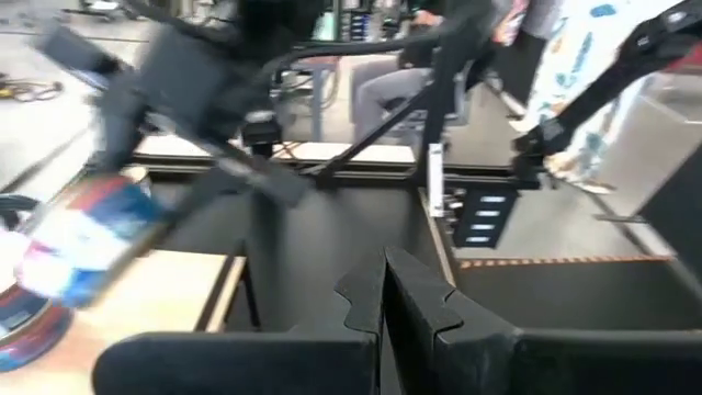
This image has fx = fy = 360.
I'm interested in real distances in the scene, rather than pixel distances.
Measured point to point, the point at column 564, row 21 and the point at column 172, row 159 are 3.04 meters apart.
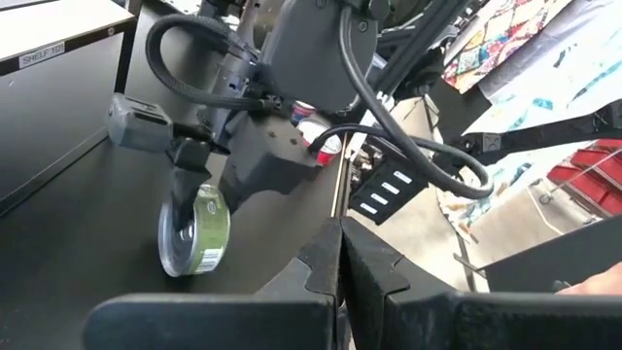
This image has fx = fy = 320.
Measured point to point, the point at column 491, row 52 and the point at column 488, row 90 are 0.54 meters apart.
